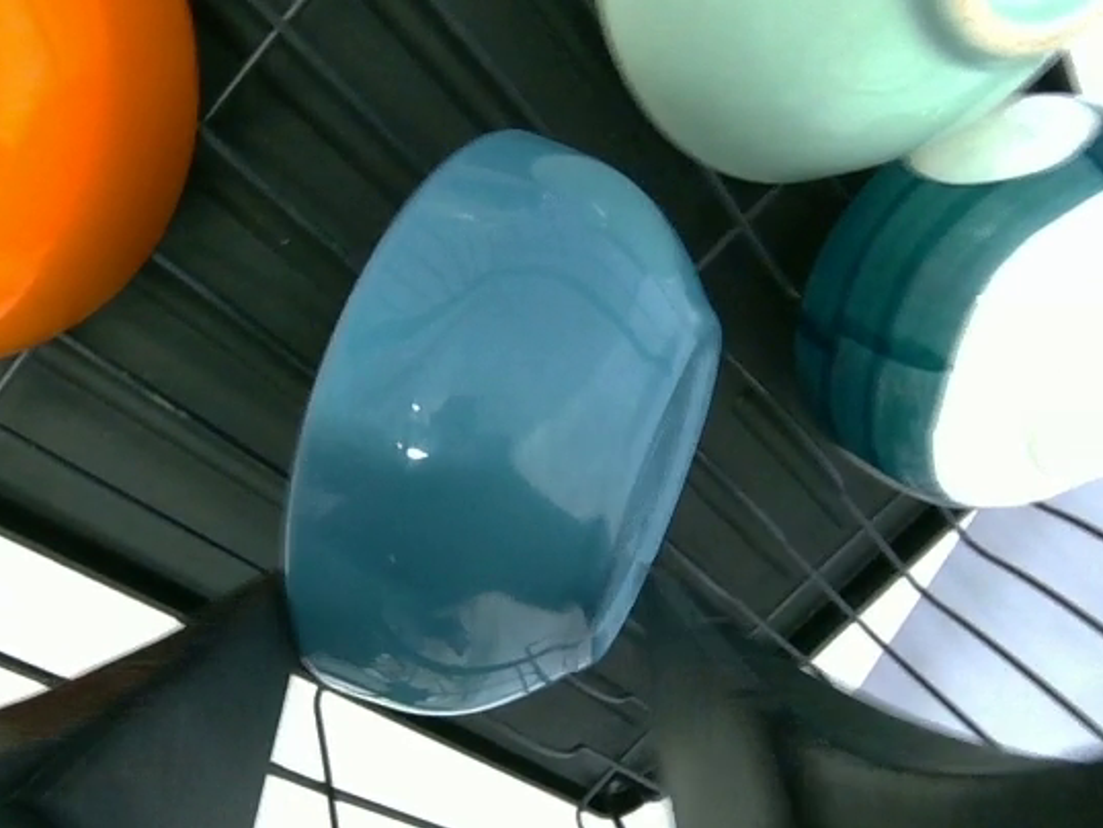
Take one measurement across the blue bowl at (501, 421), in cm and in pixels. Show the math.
Physical size ≈ 9.8 cm
Edges: (398, 709), (598, 160)
Size in the image = sqrt((598 - 398)^2 + (709 - 160)^2) = 584 px
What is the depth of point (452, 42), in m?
0.186
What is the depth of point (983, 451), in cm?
20.5
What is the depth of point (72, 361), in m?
0.198
